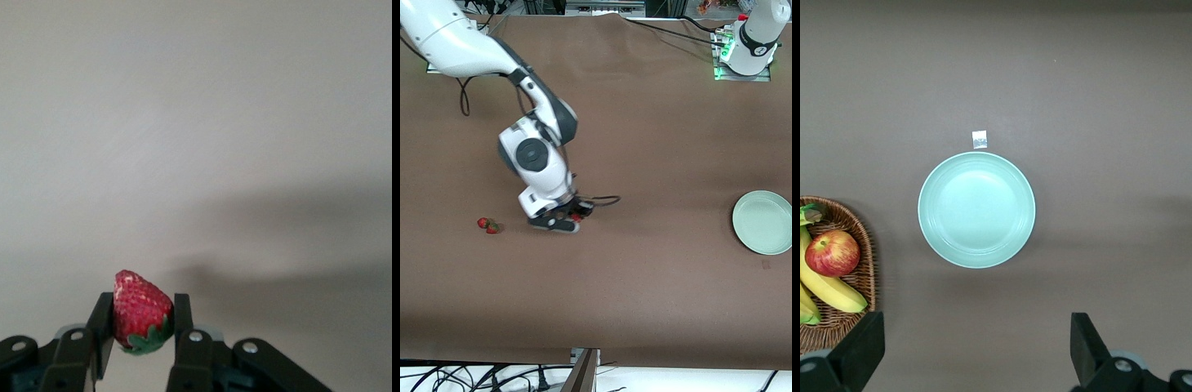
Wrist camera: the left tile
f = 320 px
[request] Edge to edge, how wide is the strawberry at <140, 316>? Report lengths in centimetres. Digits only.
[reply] 2.7
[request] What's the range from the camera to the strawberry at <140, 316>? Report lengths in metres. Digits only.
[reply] 0.136
